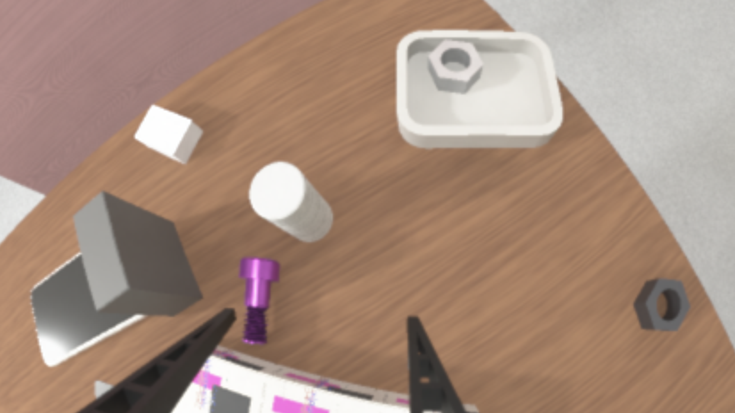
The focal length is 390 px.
Prompt: For this image, determine the depth of the box at x=134, y=259.
[A] 388 millimetres
[B] 800 millimetres
[C] 189 millimetres
Response: C

Prompt: Depth of the nut at x=454, y=56 from the viewer?
[A] 152 millimetres
[B] 254 millimetres
Response: B

Prompt: distance from camera to pixel x=61, y=64?
[A] 470 millimetres
[B] 1115 millimetres
[C] 724 millimetres
[D] 305 millimetres
Response: A

Prompt: Depth comparison between the tray at x=492, y=98 and the cylinder at x=290, y=202: which is farther?
[A] the tray
[B] the cylinder
Response: A

Prompt: The bolt at x=257, y=296 vs pixel x=180, y=232: is the first one farther from the camera?
[A] No
[B] Yes
Response: A

Prompt: Pick the nearer of pixel x=636, y=387 and pixel x=54, y=200.
[A] pixel x=636, y=387
[B] pixel x=54, y=200
Response: A

Prompt: Tell me the distance from the viewpoint to the block at x=169, y=134.
[A] 93 millimetres
[B] 434 millimetres
[C] 260 millimetres
[D] 156 millimetres
Response: C

